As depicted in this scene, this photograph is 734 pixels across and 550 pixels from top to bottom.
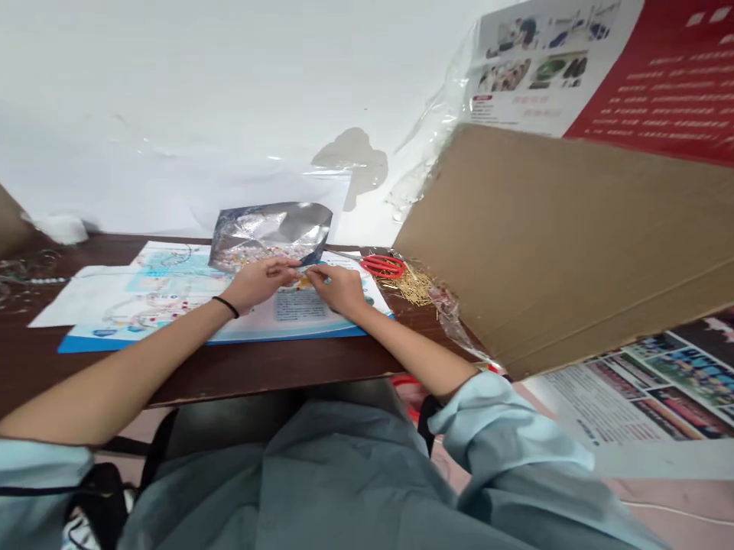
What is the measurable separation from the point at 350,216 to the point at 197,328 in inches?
15.93

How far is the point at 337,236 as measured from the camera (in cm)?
57.8

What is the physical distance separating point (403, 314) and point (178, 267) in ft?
1.335

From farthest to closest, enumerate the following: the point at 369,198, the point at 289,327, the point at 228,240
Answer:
the point at 369,198
the point at 228,240
the point at 289,327

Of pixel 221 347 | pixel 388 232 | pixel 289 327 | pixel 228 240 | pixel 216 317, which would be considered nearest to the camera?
pixel 216 317

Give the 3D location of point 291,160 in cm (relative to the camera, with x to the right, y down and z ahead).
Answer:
(-13.1, -26.5, 41.6)

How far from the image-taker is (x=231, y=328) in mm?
324

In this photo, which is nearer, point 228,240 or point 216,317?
point 216,317

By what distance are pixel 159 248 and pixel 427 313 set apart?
517 mm

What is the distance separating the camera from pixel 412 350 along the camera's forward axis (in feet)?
1.037

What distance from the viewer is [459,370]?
0.305 m

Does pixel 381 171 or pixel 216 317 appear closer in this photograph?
pixel 216 317

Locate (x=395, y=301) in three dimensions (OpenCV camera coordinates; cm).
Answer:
(5.2, 6.7, 46.1)

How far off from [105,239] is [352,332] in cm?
54.3

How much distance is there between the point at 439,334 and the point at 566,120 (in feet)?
1.330

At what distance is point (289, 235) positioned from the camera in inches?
20.15

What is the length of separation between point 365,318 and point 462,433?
19.1cm

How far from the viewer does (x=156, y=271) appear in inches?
14.81

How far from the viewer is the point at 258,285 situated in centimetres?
31.5

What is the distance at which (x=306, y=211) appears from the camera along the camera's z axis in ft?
1.637

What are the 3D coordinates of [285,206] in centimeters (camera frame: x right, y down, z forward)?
(-16.1, -18.0, 46.9)

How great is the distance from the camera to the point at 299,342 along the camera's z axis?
33.2cm
